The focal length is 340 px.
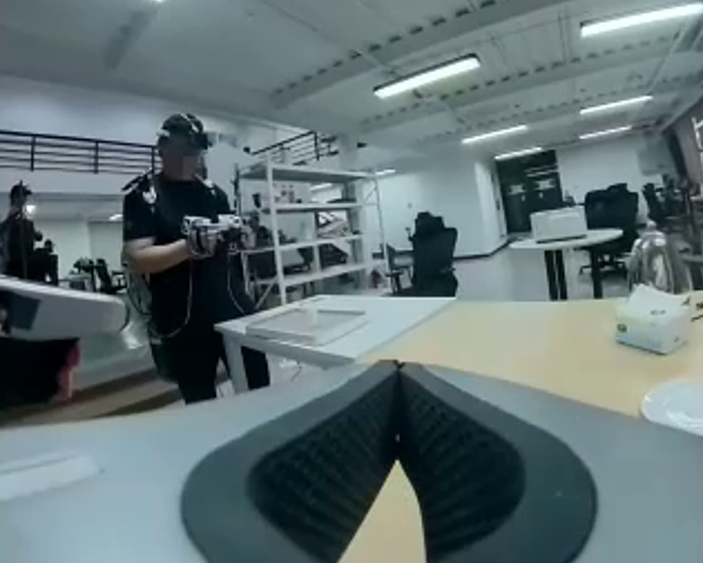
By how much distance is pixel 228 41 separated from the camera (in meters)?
2.466

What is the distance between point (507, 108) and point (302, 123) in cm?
320.0

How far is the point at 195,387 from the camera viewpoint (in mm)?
1496

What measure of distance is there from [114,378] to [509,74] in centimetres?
530.3

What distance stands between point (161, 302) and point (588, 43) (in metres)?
4.617

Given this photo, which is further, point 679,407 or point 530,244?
point 530,244

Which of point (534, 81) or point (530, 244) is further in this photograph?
point (534, 81)

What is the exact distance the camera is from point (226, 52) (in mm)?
2655

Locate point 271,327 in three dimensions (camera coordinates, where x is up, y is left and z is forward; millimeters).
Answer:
(-162, 278, 1200)

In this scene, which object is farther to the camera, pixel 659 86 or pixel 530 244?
pixel 659 86

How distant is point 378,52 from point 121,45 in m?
2.378

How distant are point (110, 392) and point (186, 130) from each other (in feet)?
6.925

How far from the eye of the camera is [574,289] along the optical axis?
3.479 metres

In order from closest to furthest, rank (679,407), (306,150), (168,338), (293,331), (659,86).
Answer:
1. (679,407)
2. (293,331)
3. (168,338)
4. (659,86)
5. (306,150)

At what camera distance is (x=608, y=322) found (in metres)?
0.708

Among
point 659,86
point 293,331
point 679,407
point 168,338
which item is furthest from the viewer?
point 659,86

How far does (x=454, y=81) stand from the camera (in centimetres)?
372.2

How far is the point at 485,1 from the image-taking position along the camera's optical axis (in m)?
2.038

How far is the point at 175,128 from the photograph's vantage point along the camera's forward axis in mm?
1273

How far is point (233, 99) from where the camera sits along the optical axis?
342.5 centimetres

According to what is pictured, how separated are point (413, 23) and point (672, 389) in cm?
317.5

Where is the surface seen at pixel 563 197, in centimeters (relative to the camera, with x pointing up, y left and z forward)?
(125.3, -346.9, 473.6)

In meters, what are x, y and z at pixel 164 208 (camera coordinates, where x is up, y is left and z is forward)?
(0.268, 0.781, 1.313)
